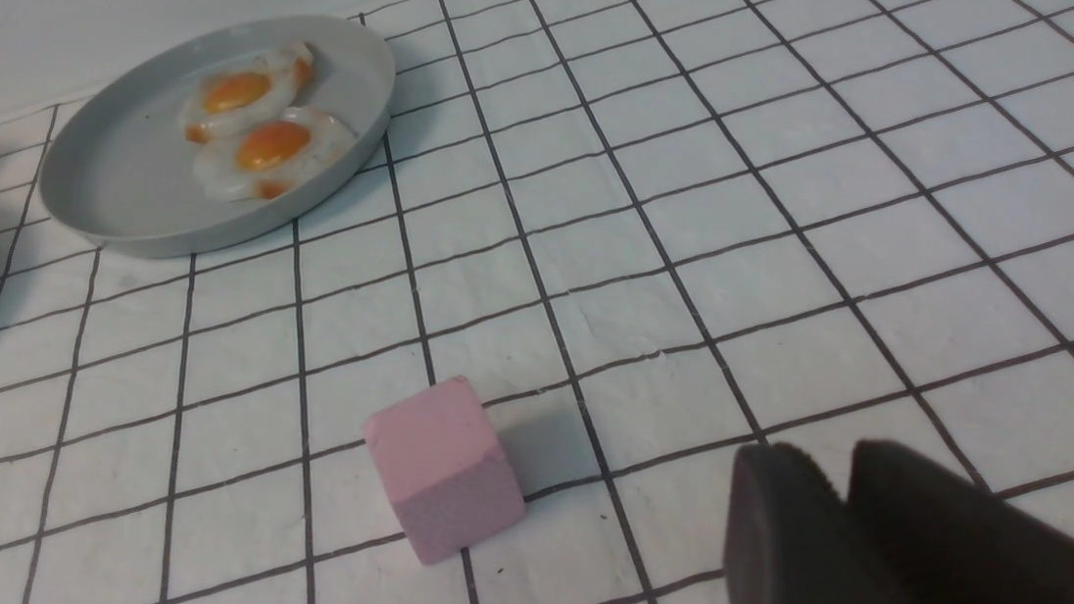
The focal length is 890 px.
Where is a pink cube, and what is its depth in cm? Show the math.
Pixel: (443, 467)
Edge pixels: (409, 396), (478, 543)
Apparent size = √((478 − 409)² + (543 − 396)²) = 162 px
True size ≈ 4.8 cm
Depth = focal length × true size / apparent size = 890 × 4.8 / 162 = 26.4 cm
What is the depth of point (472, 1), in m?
0.510
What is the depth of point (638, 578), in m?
0.248
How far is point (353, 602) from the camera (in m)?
0.263
